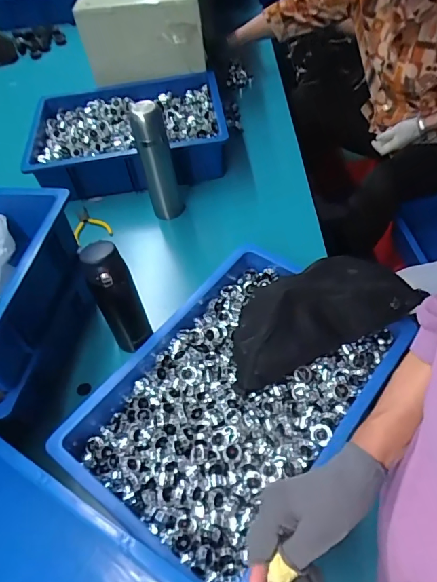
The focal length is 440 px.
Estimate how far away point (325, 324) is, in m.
0.602
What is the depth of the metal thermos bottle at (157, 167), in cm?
89.8
